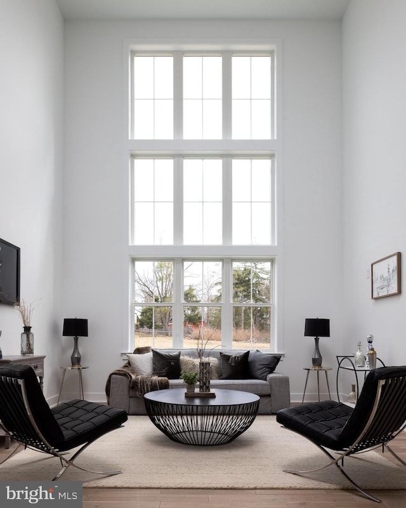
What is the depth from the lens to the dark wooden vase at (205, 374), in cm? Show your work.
Opposite edges: (204, 360), (204, 392)
Physical size across the line of sight ≈ 33.7 cm
Apparent size = 392 − 360 = 32 px
Focal length ≈ 580 px
Depth = focal length × physical size / apparent size = 580 × 33.7 / 32 = 610.8 cm
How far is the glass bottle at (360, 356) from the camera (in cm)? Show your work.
Opposite edges: (359, 341), (359, 367)
Physical size across the line of sight ≈ 29.5 cm
Apparent size = 367 − 341 = 26 px
Depth = focal length × physical size / apparent size = 580 × 29.5 / 26 = 658.1 cm
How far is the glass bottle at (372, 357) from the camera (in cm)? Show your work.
Opposite edges: (372, 347), (372, 369)
Physical size across the line of sight ≈ 24.6 cm
Apparent size = 369 − 347 = 22 px
Depth = focal length × physical size / apparent size = 580 × 24.6 / 22 = 648.5 cm
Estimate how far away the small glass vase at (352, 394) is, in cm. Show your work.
Opposite edges: (353, 384), (351, 403)
Physical size across the line of sight ≈ 24.9 cm
Apparent size = √((353 − 351)² + (403 − 384)²) = 19 px
Depth = focal length × physical size / apparent size = 580 × 24.9 / 19 = 760.1 cm
